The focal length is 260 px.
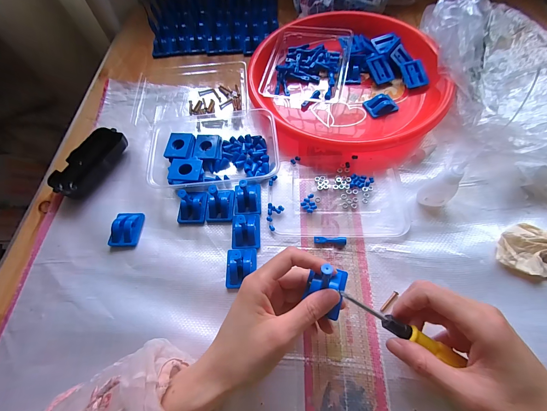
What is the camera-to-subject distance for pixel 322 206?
328 millimetres

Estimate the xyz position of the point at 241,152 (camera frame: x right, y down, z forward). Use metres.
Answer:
(-0.045, -0.076, 0.366)

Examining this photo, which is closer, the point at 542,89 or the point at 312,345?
the point at 312,345

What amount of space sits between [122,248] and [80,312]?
0.255 feet

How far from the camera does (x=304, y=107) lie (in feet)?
1.336

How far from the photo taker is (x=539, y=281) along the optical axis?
27.0 cm

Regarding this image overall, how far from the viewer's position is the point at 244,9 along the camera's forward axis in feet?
1.696

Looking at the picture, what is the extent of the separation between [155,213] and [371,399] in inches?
12.32

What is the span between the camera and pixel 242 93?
395 mm

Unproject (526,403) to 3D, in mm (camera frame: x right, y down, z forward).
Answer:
(166, 129, 169)

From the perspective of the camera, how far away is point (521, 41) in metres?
0.380

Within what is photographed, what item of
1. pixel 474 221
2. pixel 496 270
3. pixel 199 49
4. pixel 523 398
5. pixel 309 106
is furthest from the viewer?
pixel 199 49

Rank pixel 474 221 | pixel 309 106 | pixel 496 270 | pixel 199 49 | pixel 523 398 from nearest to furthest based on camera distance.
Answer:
pixel 523 398, pixel 496 270, pixel 474 221, pixel 309 106, pixel 199 49

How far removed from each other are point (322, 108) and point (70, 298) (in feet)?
1.357

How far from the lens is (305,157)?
367 mm

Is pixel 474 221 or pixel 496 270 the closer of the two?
pixel 496 270

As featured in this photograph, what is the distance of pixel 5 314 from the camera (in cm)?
29.0

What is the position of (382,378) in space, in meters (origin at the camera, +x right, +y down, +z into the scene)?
(0.102, 0.162, 0.242)

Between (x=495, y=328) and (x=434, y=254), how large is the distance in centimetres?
11.7

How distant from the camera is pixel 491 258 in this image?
0.281 meters

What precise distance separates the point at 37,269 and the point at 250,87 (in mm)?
368

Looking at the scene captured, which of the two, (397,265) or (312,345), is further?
(397,265)

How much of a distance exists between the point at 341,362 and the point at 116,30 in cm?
73.4
